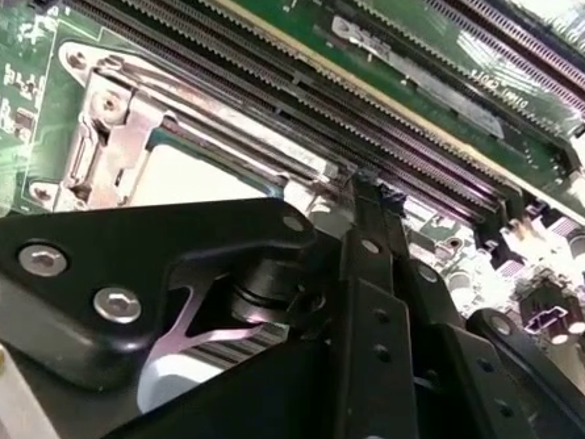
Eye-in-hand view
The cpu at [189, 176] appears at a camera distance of 159 mm.
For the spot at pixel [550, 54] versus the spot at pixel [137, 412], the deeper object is the spot at pixel [550, 54].
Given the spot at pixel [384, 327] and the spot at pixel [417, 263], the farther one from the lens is the spot at pixel [417, 263].
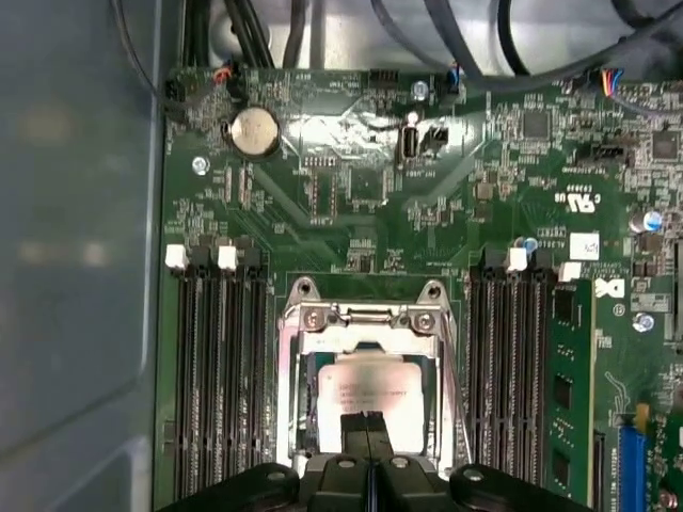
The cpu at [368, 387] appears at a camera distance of 173 mm.
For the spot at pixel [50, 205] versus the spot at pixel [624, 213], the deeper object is the spot at pixel [624, 213].
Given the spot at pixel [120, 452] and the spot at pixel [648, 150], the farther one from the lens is the spot at pixel [648, 150].
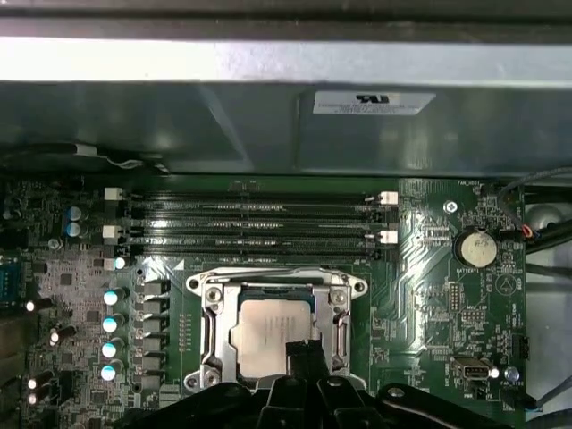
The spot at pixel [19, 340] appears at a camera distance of 190 mm.
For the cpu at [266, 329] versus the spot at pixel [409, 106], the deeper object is the cpu at [266, 329].
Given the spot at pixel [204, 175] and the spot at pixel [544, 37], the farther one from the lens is the spot at pixel [204, 175].
